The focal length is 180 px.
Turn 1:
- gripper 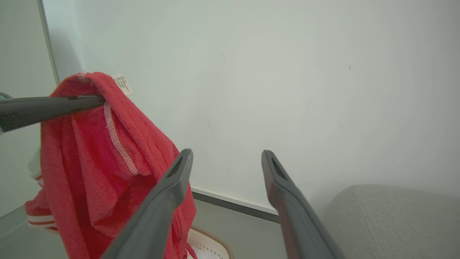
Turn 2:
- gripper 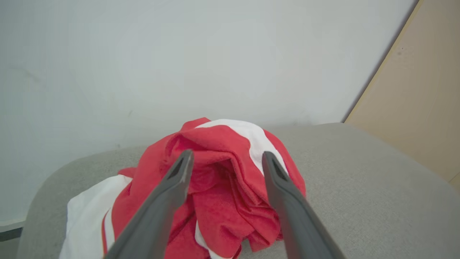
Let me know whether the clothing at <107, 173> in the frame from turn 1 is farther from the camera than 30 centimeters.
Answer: no
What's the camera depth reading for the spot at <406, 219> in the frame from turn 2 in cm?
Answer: 28.2
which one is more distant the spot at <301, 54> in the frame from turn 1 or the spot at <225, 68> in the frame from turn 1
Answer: spot at <225, 68> in the frame from turn 1
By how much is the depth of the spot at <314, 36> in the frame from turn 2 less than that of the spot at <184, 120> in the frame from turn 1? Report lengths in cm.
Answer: 17.7
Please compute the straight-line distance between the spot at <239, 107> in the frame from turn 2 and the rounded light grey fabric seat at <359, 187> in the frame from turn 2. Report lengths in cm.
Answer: 36.9
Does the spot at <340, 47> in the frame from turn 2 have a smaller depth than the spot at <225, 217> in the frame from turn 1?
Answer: yes
